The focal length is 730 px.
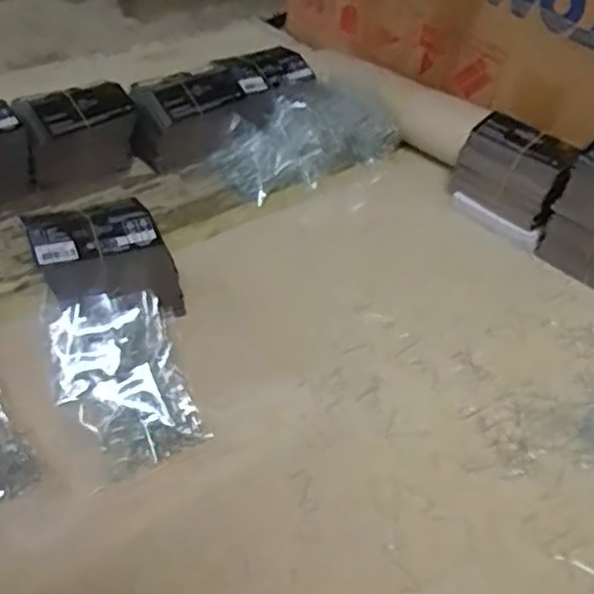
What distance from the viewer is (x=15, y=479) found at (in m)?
0.452

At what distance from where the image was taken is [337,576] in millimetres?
448

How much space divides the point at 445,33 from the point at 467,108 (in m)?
0.106

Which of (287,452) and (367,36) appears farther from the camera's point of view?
(367,36)

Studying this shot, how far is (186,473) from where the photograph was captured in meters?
0.488

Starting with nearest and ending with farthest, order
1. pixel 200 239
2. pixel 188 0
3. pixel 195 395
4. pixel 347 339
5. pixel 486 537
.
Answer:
pixel 486 537
pixel 195 395
pixel 347 339
pixel 200 239
pixel 188 0

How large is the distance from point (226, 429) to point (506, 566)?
20.8cm

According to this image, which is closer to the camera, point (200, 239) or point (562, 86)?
point (200, 239)

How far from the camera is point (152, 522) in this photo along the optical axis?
46.0cm

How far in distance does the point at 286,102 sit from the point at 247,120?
0.048 m

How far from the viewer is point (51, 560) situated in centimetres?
42.7

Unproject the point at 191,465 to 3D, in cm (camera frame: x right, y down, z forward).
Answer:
(-7.3, 11.7, 49.3)

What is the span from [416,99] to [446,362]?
381 millimetres

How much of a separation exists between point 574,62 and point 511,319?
0.305 metres

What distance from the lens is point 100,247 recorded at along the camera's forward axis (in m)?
0.554

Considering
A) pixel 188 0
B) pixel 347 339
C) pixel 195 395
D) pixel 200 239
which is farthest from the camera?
pixel 188 0

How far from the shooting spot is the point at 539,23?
809mm

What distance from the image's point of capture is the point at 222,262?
670 mm

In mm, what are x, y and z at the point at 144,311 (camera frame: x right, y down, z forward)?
(-117, 11, 551)

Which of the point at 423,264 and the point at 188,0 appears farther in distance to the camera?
the point at 188,0

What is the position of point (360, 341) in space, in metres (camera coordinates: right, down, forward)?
(0.052, 0.038, 0.609)

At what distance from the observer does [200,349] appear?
580mm

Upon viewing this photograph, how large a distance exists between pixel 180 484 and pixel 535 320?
1.172ft
